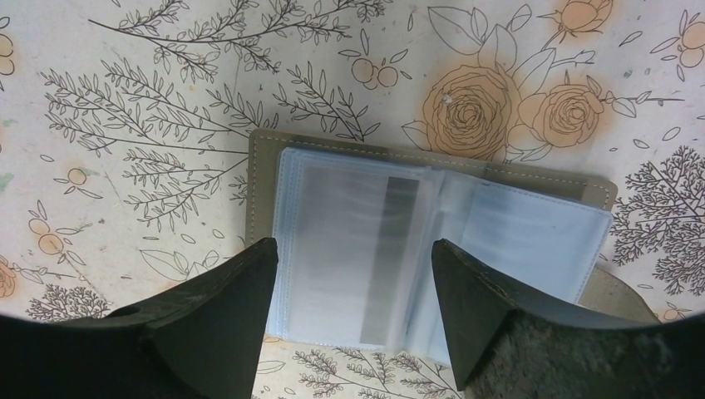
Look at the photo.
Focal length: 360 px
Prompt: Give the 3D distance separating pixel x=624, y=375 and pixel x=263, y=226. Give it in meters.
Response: Straight line: 0.147 metres.

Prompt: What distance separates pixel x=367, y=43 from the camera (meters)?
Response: I'd estimate 0.143 metres.

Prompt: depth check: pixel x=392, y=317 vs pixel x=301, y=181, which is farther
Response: The more distant is pixel x=392, y=317.

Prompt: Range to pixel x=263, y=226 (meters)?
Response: Pixel x=263, y=226 sits about 0.170 metres away.

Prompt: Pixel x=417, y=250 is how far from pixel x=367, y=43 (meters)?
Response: 0.089 metres or so.

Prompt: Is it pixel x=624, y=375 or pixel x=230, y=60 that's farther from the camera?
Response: I'd go with pixel x=230, y=60.

